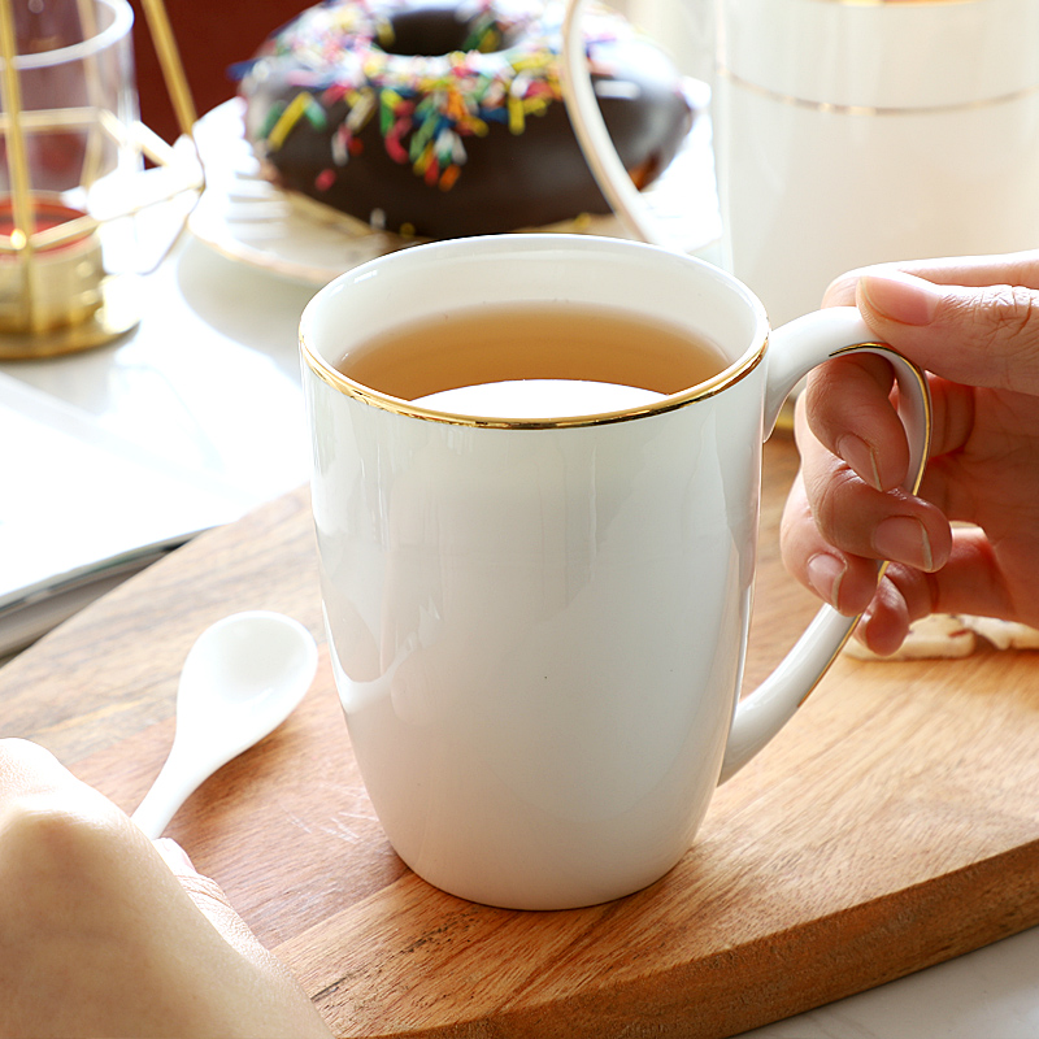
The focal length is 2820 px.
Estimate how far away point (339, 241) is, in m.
0.777
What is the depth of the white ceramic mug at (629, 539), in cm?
49.2
